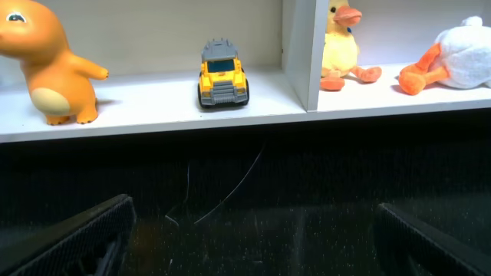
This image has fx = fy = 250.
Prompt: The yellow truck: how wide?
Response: 5.5 centimeters.

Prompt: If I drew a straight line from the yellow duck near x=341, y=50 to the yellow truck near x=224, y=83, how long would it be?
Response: 17.0 centimeters.

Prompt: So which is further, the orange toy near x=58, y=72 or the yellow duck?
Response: The yellow duck.

